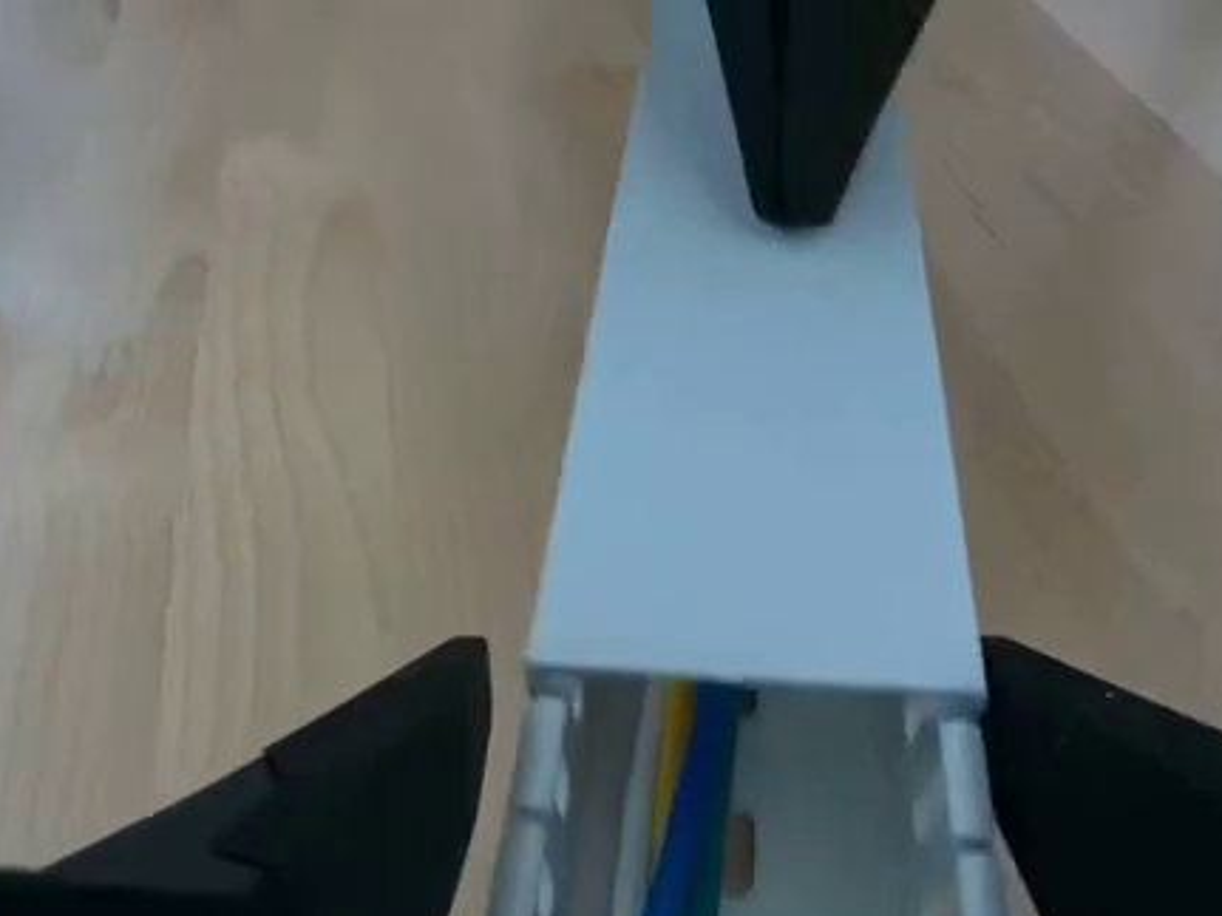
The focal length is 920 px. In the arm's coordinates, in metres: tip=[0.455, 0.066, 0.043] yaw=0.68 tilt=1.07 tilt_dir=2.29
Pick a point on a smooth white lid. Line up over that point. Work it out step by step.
Smooth white lid: at (766, 455)
Spot straight below the gripper: (744, 679)
Gap right in the picture ≈ 0.004 m
Gap up in the picture ≈ 0.021 m
Picture right, in the arm's axes = (cos(yaw), sin(yaw)) = (cos(0.68), sin(0.68)) = (0.778, 0.629)
Picture up, in the arm's axes = (-sin(yaw), cos(yaw)) = (-0.629, 0.778)
Move = gap right · picture right + gap up · picture up = 0.004 · (0.778, 0.629) + 0.021 · (-0.629, 0.778) = (-0.010, 0.019) m
New position = tip + move = (0.455, 0.066) + (-0.010, 0.019) = (0.445, 0.085) m
Distance to move = √((-0.010)² + 0.019²) = 0.021 m
Lined up to begin with (within 0.02 m)? 0.021 ≥ 0.02, so no
